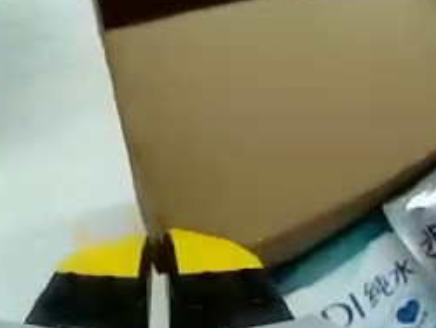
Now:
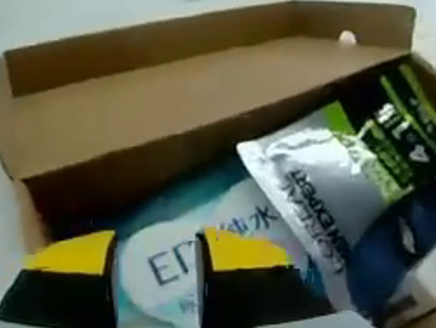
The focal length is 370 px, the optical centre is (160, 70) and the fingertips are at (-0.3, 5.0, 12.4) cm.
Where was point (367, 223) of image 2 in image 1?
out of view
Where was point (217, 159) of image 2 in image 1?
[358, 218]
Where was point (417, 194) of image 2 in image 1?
out of view
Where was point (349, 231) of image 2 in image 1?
out of view
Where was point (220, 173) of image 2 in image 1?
[360, 230]
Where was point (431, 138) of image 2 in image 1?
out of view
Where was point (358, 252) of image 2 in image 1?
out of view
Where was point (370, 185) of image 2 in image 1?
out of view
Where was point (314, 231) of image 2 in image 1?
out of view
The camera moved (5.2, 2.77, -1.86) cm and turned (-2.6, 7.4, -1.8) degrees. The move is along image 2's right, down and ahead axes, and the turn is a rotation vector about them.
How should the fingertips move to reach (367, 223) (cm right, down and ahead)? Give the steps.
Match in image 1: out of view, so can't triangulate
Depth ~ 16.5 cm
Right of the camera ~ 11.3 cm
Down from the camera ~ 8.3 cm
From the fingertips = (right, down, depth) - fingertips = (11.3, 8.3, 16.5) - (-0.3, 5.0, 12.4) = (11.6, 3.3, 4.1) cm
Between the fingers? no
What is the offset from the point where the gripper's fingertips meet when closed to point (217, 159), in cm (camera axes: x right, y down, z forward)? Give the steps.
Match in image 1: (358, 218)
Lens distortion: too large to triangulate
Depth ~ 20.7 cm
Right of the camera ~ 3.3 cm
Down from the camera ~ 5.1 cm
From the fingertips = (right, down, depth) - fingertips = (3.3, 5.1, 20.7) - (-0.3, 5.0, 12.4) = (3.6, 0.1, 8.3) cm
Between the fingers? no
